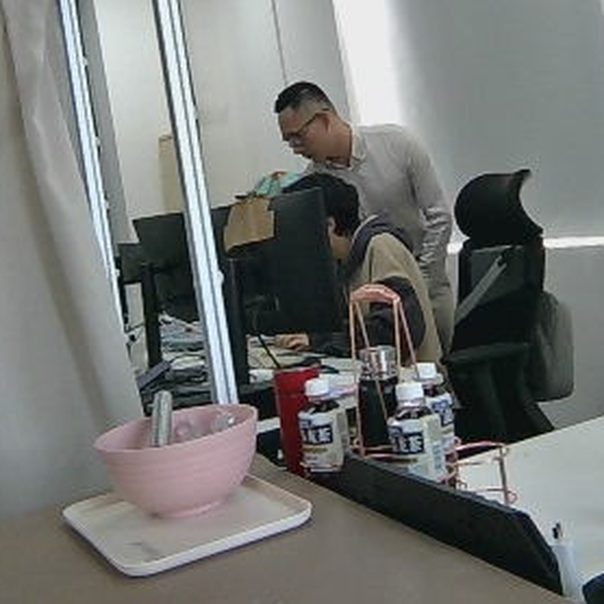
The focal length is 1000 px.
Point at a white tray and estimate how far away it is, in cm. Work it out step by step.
Position in the image: (137, 542)
Opposite edges: (88, 539), (308, 512)
Size in pixels = sqrt((308 - 88)^2 + (539 - 512)^2) = 222 px
Physical size: about 25.7 cm
Depth = focal length * physical size / size in pixels = 1000 * 25.7 / 222 = 115.8 cm
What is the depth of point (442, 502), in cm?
98.2
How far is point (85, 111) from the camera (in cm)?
199.7
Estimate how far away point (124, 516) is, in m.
1.212
